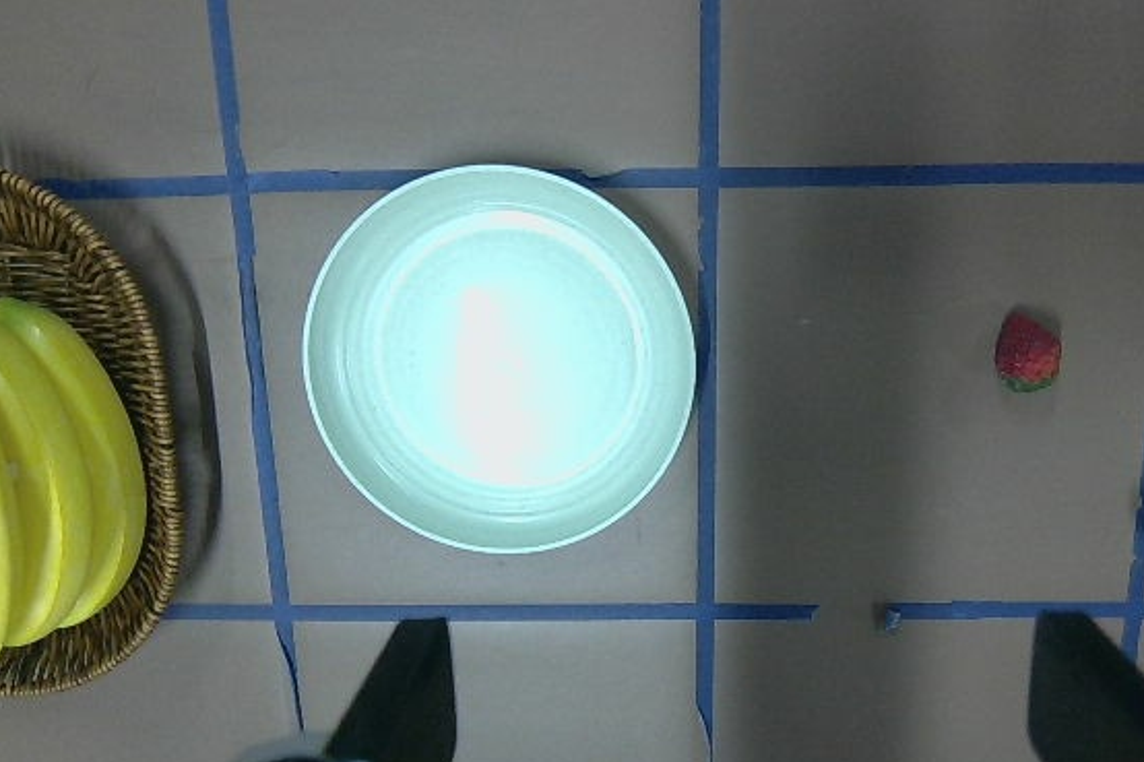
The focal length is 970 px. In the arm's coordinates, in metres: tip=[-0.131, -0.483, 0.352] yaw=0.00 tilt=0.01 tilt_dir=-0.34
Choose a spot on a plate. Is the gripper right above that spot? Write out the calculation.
Plate: at (500, 347)
Where the gripper would land: (705, 343)
Error right in the image ≈ -0.105 m
Error up in the image ≈ -0.001 m
Image right, in the arm's axes = (cos(yaw), sin(yaw)) = (cos(0.00), sin(0.00)) = (1.000, 0.000)
Image up, in the arm's axes = (-sin(yaw), cos(yaw)) = (0.000, 1.000)
Move = error right * image right + error up * image up = -0.105 * (1.000, 0.000) + (-0.001) * (0.000, 1.000) = (-0.105, -0.001) m
New position = tip + move = (-0.131, -0.483) + (-0.105, -0.001) = (-0.236, -0.484) m
Length of the move = sqrt((-0.105)^2 + (-0.001)^2) = 0.105 m
Lined up (within 0.02 m)? 0.105 >= 0.02, so no
